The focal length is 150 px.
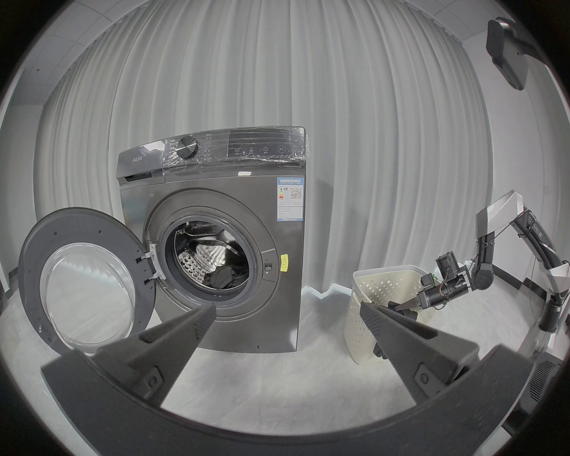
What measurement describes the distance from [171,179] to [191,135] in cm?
12.8

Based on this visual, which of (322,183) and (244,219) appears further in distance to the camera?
(322,183)

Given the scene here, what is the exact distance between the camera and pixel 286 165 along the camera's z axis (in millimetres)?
353

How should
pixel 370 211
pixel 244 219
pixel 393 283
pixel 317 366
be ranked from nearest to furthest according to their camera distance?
pixel 244 219 → pixel 317 366 → pixel 393 283 → pixel 370 211

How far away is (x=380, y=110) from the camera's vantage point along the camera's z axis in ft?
2.109

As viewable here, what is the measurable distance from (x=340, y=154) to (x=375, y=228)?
0.484 meters

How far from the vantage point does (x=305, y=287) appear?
1021 mm

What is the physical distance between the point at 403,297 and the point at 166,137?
5.184ft

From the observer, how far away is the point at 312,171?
812mm

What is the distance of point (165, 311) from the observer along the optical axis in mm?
465

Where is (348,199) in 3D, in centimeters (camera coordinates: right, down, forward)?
(36.7, -16.3, 84.8)

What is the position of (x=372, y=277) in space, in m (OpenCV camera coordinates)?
(0.386, 0.221, 0.610)

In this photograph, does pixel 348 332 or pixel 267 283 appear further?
pixel 348 332

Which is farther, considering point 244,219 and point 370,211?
point 370,211

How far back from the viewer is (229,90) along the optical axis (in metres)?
0.650

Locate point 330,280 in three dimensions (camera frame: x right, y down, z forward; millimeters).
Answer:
(306, 353, 981)

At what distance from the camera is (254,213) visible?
1.276 ft

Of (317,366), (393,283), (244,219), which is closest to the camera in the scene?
(244,219)

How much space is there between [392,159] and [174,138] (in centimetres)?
101.3

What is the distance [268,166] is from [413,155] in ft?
3.127

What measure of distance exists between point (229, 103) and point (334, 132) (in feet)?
1.951

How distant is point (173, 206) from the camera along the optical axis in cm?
37.5

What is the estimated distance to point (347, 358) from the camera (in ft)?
1.700
